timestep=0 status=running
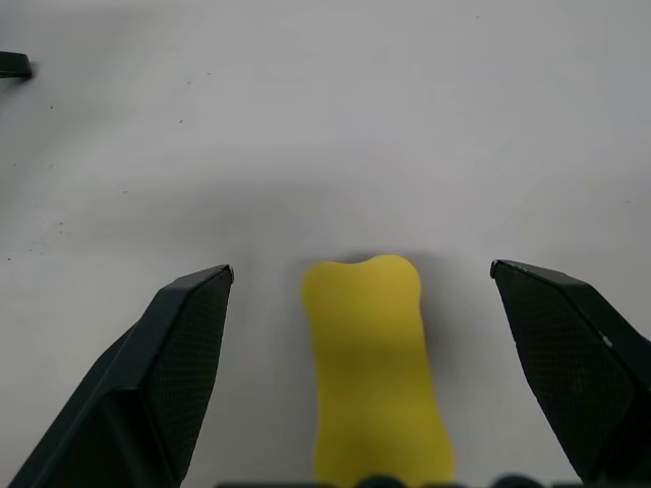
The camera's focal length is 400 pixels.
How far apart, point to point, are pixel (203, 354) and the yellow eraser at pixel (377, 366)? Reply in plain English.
Around 5 cm.
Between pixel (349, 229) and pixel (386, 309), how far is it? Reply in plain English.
That's roughly 4 cm.
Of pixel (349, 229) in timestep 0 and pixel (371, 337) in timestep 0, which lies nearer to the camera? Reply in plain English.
pixel (371, 337) in timestep 0
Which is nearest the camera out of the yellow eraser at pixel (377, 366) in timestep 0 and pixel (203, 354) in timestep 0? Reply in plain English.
pixel (203, 354) in timestep 0
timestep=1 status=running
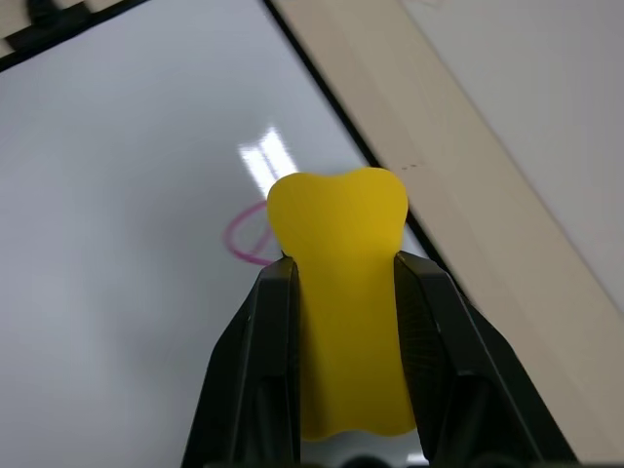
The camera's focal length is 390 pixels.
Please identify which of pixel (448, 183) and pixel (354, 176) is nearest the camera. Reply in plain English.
Pixel (354, 176) is closer to the camera.
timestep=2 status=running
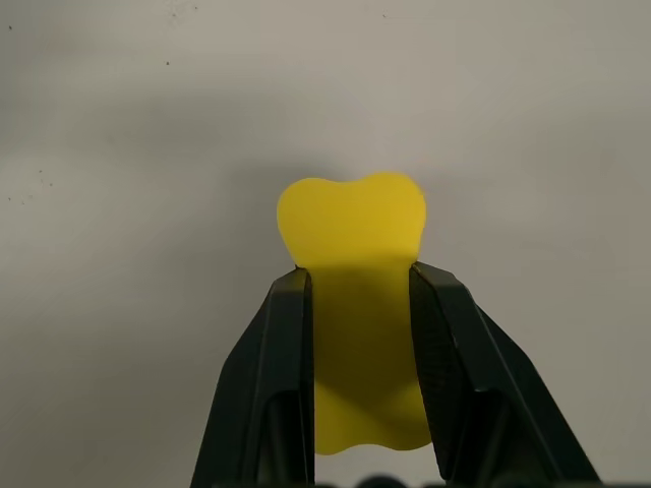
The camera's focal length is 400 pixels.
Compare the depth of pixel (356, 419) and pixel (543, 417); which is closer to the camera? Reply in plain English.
Pixel (543, 417) is the nearer one.
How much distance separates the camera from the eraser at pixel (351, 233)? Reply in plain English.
That's 10 cm.
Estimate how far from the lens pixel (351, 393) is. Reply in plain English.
Pixel (351, 393) sits about 9 cm away.
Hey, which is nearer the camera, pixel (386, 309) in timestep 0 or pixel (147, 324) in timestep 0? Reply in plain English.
Should be pixel (147, 324) in timestep 0.
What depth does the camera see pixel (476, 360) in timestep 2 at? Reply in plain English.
6 cm or so.
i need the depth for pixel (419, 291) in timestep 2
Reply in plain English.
8 cm.
